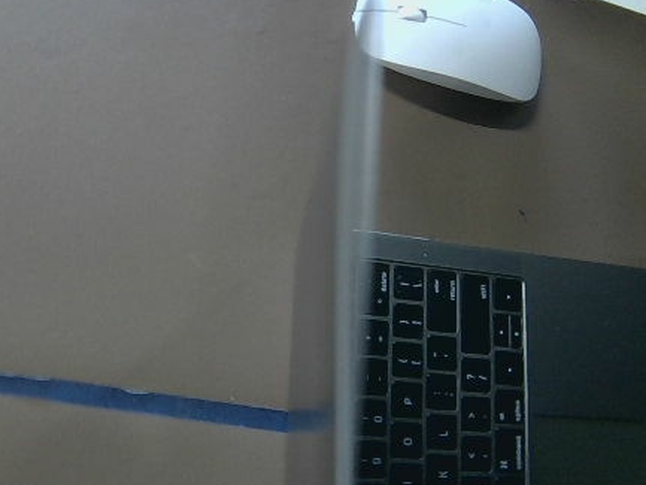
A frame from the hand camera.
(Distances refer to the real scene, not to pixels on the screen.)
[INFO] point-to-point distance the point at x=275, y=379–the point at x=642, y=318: 20.3 centimeters
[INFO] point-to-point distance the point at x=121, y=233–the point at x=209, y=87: 8.6 centimeters
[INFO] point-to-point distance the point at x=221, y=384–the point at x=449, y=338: 11.1 centimeters
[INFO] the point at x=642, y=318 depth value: 38.1 centimeters
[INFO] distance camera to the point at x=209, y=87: 34.2 centimeters
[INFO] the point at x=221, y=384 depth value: 31.3 centimeters
